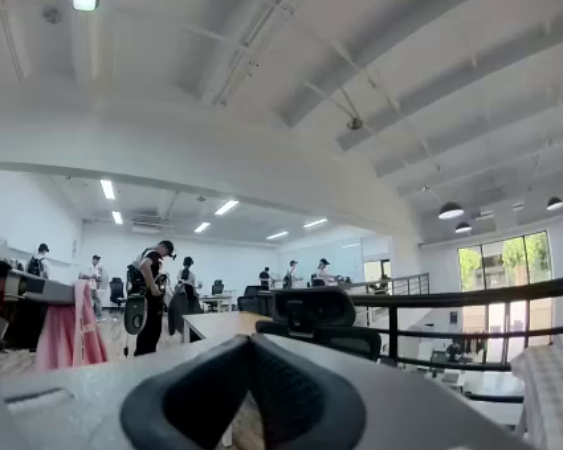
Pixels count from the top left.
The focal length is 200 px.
Query: pixel [110, 70] vs pixel [298, 228], which is further away
Reply in plain English.
Result: pixel [298, 228]
Query: Camera-to-pixel [107, 163] range? Reply in plain English.
Result: It's about 1.54 m away.
Query: Estimate the camera's range to the chair located at [313, 309]. Reply in plain English.
Result: Roughly 0.71 m from the viewpoint.
